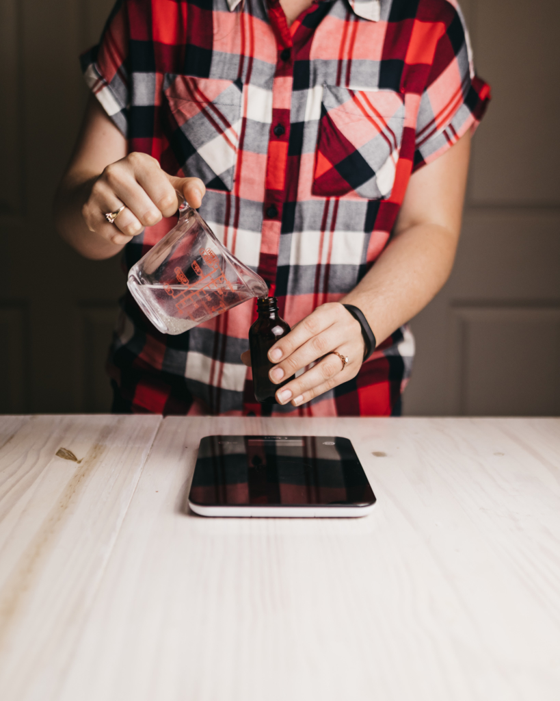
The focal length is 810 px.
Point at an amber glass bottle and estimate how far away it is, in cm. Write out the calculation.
Position in the image: (263, 345)
Opposite edges: (263, 402), (267, 297)
Span in pixels = √((267 - 263)² + (402 - 297)²) = 105 px
Physical span ≈ 10.1 cm
Distance from the camera = focal length × physical span / span in pixels = 810 × 10.1 / 105 = 77.9 cm
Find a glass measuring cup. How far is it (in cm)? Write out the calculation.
Position in the image: (190, 276)
Opposite edges: (128, 289), (246, 266)
Span in pixels = √((246 - 128)² + (289 - 266)²) = 120 px
Physical span ≈ 11.1 cm
Distance from the camera = focal length × physical span / span in pixels = 810 × 11.1 / 120 = 74.9 cm
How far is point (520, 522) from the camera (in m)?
0.648
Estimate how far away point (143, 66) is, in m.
0.975
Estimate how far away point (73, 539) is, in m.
0.613
